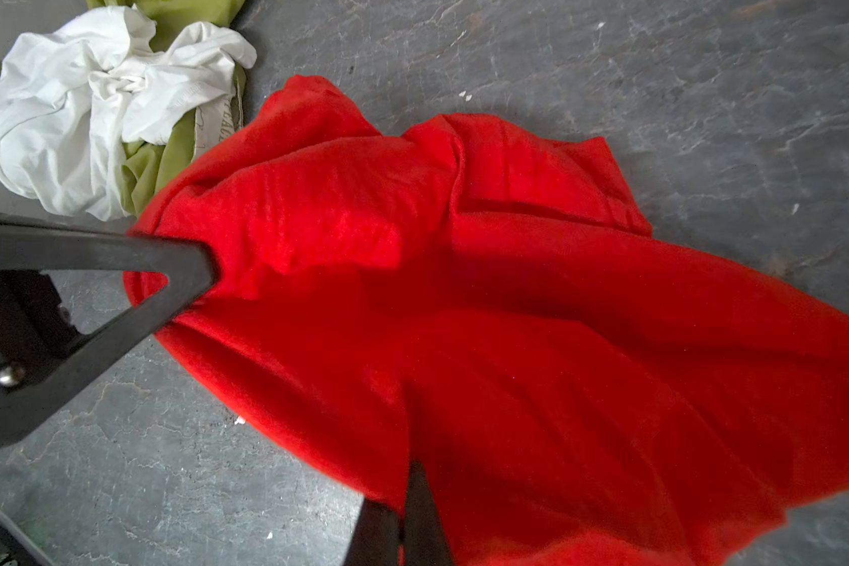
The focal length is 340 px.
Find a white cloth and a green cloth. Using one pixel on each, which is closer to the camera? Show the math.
White cloth: at (85, 90), depth ≈ 37.8 cm
Green cloth: at (176, 4), depth ≈ 41.7 cm
Depths: 37.8 < 41.7
Closer to the camera: white cloth
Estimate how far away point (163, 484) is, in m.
0.324
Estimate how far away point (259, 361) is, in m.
0.120
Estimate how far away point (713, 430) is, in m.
0.161
